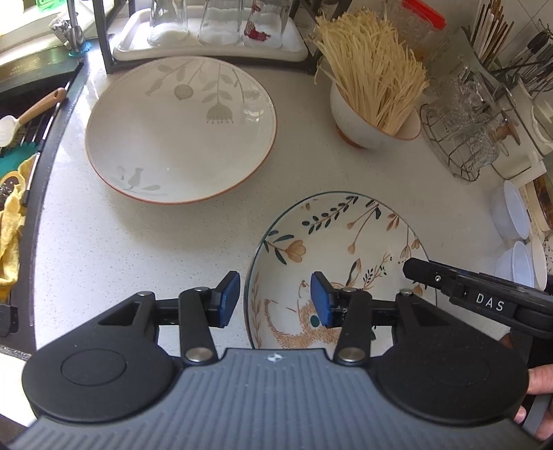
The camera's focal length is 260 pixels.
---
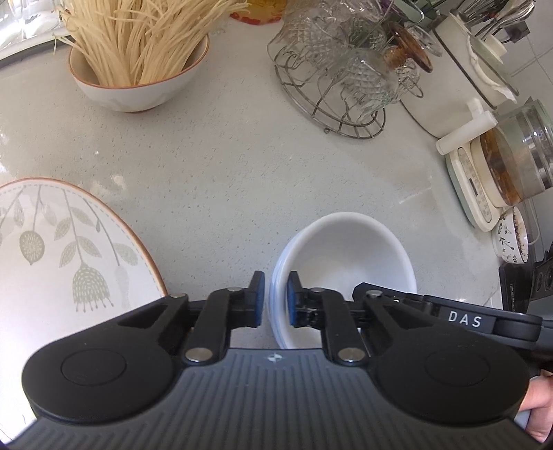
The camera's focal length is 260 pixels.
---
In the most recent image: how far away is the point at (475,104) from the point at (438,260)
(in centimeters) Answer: 23.7
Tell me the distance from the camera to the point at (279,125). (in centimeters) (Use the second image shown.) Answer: 25.2
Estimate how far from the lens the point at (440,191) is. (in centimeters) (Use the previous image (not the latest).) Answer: 32.5
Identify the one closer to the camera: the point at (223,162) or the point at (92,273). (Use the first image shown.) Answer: point at (92,273)
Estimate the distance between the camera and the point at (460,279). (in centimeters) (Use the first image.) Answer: 15.5
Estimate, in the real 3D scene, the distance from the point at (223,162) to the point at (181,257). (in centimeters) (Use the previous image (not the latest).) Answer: 9.8
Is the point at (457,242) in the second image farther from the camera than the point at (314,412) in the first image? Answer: yes
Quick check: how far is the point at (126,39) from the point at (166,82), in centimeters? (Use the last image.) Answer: 6.2
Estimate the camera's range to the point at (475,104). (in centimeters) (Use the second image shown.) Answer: 26.8
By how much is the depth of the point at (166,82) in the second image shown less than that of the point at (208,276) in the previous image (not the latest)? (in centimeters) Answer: 5.8
